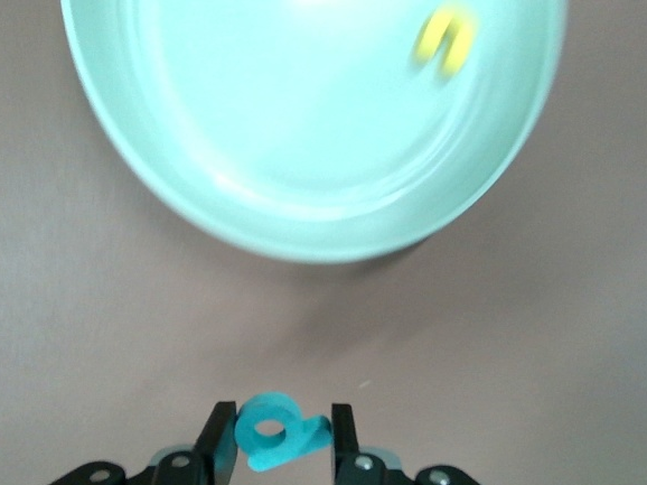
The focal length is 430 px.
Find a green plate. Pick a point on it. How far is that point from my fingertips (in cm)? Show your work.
Where the fingertips would meet: pixel (285, 428), depth ≈ 16.4 cm
Green plate: pixel (288, 167), depth ≈ 19.8 cm
Ahead = object depth - fingertip depth = 19.8 - 16.4 = 3.4 cm
Right of the fingertips ≈ -0.1 cm
Down from the fingertips ≈ -10.7 cm
Distance = sqrt(ahead^2 + right^2 + down^2) = sqrt(3.4^2 + (-0.1)^2 + (-10.7)^2) = 11.2 cm
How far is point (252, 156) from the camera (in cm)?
19.5
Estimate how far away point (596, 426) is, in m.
0.256
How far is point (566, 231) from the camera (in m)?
0.229
